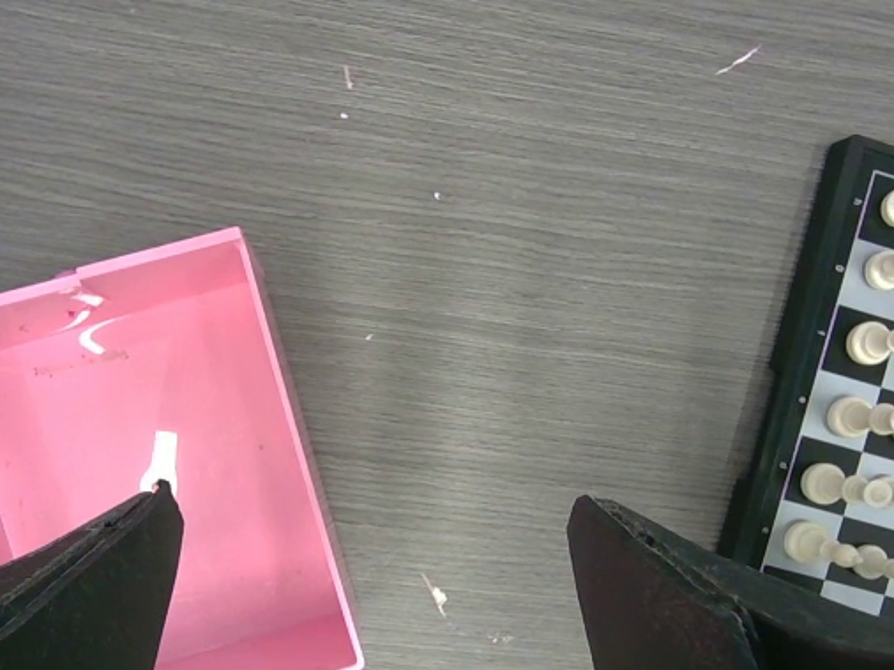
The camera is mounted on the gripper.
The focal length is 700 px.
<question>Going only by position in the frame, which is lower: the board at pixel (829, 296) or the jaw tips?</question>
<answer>the jaw tips</answer>
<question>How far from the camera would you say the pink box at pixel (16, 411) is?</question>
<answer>31.1 cm</answer>
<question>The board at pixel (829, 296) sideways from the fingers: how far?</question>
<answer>right 20.7 cm</answer>
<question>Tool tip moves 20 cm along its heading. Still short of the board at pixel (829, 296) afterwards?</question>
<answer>no</answer>
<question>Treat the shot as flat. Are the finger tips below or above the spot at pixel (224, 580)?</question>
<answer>above</answer>
